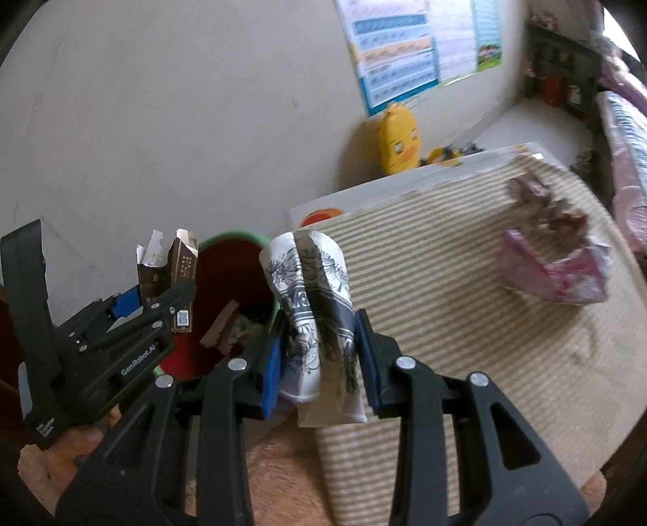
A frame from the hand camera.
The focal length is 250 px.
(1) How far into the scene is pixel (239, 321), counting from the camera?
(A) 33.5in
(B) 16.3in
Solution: B
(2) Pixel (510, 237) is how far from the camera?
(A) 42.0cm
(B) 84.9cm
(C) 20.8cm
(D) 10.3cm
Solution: C
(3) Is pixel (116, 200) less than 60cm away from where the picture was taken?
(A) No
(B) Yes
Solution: B
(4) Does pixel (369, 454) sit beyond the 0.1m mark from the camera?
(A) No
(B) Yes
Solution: B
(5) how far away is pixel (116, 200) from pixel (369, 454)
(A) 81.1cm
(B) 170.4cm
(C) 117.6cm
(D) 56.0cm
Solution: D
